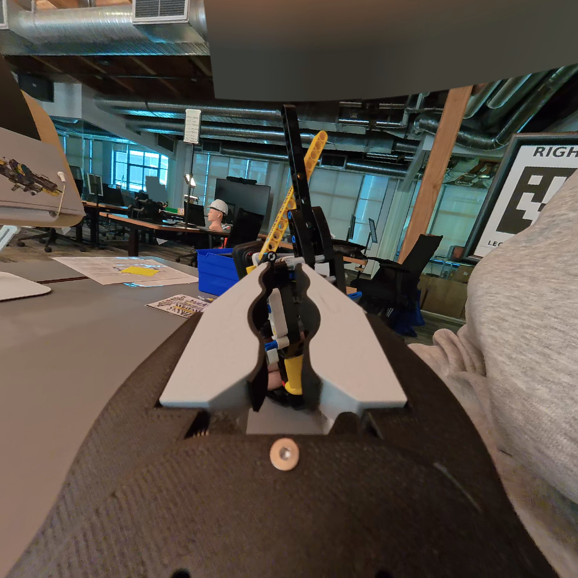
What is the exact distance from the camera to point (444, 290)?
4.011 m

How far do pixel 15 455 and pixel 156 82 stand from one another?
21.860 feet

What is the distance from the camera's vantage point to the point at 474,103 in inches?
96.70

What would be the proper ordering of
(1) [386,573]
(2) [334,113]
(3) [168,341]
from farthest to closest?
1. (2) [334,113]
2. (3) [168,341]
3. (1) [386,573]

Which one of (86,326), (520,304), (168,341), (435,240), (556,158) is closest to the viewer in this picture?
(168,341)

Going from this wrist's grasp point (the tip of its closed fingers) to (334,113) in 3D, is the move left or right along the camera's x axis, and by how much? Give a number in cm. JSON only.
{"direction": "right", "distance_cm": 80.1}

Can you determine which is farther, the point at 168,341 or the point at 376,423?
the point at 168,341

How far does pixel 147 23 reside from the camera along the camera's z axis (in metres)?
2.389

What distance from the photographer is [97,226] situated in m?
4.110

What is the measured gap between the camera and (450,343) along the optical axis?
0.306 m

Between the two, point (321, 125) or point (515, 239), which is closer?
point (515, 239)

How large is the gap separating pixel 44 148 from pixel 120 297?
11.03 inches

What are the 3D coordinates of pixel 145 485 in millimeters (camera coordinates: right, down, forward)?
(-27, 37, 46)

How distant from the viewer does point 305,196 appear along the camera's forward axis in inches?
6.54

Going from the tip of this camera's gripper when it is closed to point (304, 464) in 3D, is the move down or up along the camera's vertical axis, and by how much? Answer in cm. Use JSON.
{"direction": "down", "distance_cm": 5.0}

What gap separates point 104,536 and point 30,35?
552.7 cm

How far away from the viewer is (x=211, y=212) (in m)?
3.045

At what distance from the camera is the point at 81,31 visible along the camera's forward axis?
284.6 cm

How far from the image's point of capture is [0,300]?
37.6 centimetres

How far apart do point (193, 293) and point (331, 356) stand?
56.2 centimetres

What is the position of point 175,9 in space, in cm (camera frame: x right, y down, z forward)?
(-108.4, -266.6, 231.2)

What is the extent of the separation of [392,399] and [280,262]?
107 mm

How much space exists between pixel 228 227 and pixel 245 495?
3628 mm

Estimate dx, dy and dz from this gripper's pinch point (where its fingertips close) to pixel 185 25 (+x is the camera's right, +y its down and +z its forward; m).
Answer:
(-1.012, -2.560, 2.213)

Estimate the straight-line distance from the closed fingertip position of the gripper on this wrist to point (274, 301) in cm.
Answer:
2.4

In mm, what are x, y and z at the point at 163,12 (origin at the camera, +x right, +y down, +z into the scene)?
(-1215, -2677, 2351)

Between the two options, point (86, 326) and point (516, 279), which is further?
point (86, 326)
